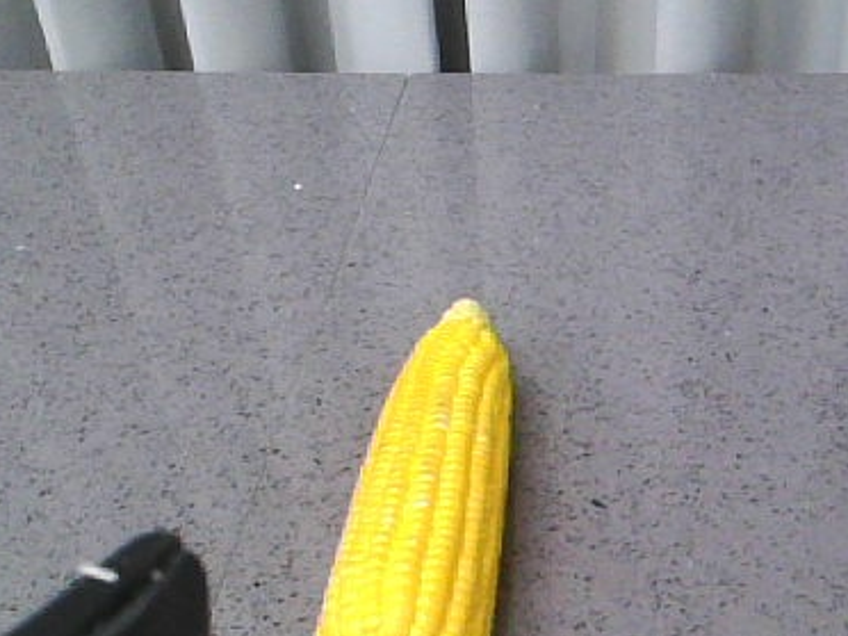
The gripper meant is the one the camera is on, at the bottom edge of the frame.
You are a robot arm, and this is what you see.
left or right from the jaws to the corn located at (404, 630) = Left
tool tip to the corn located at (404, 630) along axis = 15 cm
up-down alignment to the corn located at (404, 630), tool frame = 12 cm down
